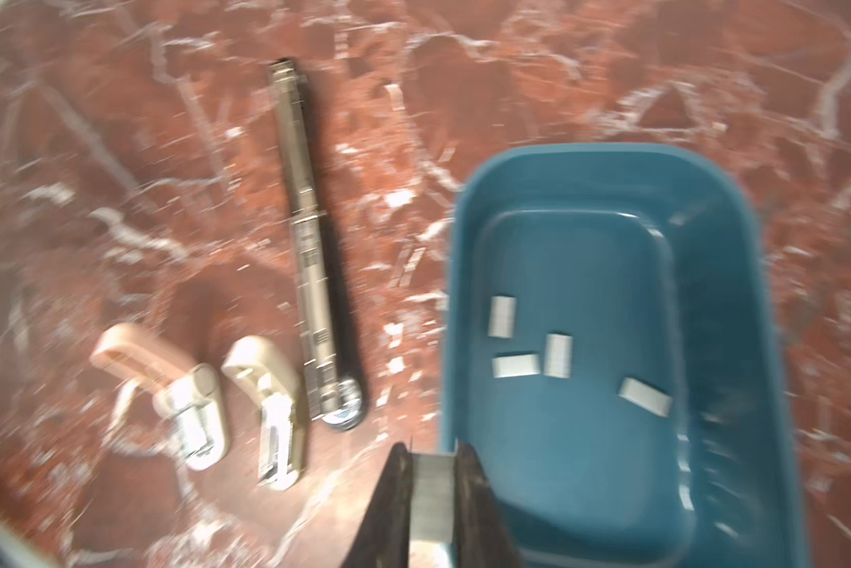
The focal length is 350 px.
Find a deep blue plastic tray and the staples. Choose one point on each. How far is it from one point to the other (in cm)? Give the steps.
Deep blue plastic tray: at (579, 148), depth ≈ 20.8 cm
Staples: at (558, 356), depth ≈ 23.7 cm
Difference in the image plane ≈ 12.3 cm
Depth difference = 23.7 - 20.8 = 2.9 cm
Straight-line distance = sqrt(difference in the image plane^2 + depth difference^2) = sqrt(12.3^2 + 2.9^2) = 12.6 cm
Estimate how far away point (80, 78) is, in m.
0.370
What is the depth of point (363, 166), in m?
0.301
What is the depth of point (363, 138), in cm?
30.7
